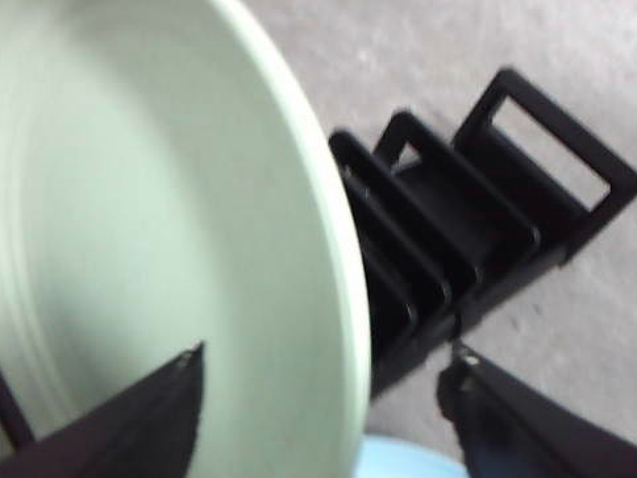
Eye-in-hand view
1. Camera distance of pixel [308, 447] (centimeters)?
Estimated at 13 cm.
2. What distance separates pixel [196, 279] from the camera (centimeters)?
18 cm.
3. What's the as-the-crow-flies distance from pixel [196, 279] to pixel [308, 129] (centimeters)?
Just about 8 cm.
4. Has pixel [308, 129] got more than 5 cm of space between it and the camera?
Yes.
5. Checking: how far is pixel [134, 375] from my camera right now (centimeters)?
20 cm from the camera.
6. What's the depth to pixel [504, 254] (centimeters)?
Depth: 31 cm.
